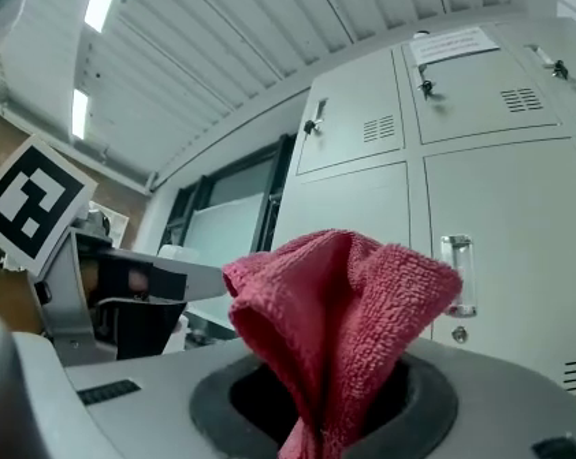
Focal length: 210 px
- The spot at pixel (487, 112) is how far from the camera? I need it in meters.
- The spot at pixel (487, 112) sits 0.225 m from the camera.
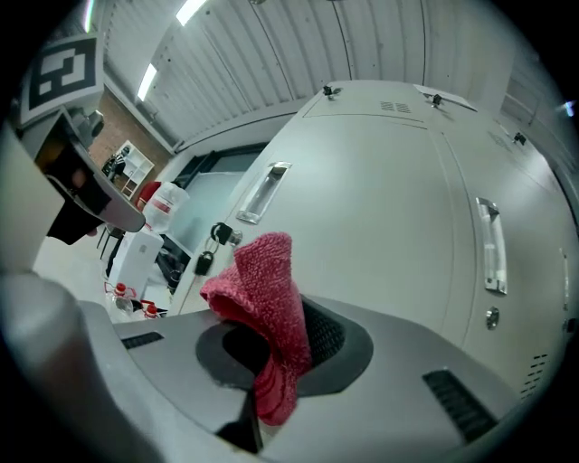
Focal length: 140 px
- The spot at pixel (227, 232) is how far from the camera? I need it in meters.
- The spot at pixel (227, 232) sits 0.144 m from the camera.
